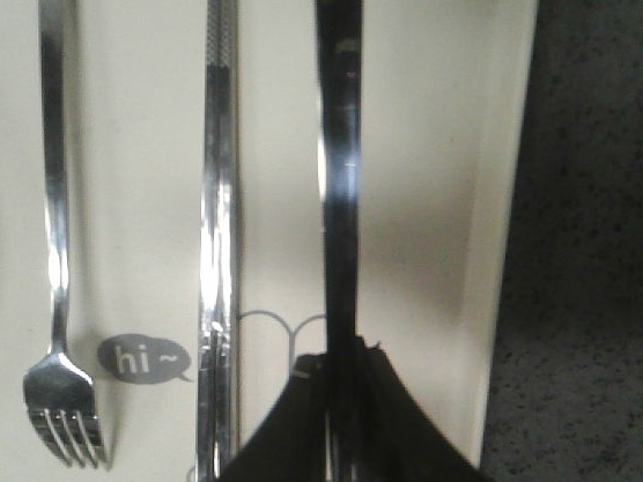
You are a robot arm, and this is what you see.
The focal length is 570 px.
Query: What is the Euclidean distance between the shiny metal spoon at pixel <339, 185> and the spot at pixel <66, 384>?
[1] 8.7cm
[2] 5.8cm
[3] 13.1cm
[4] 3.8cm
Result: 3
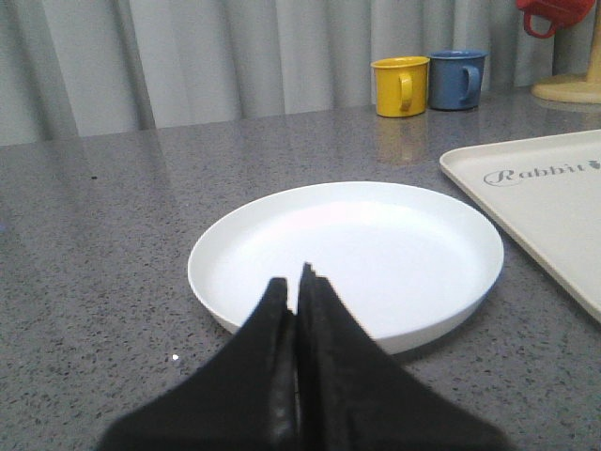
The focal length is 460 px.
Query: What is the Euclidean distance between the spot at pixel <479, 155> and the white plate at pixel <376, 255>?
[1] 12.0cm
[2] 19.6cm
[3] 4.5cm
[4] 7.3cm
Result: 2
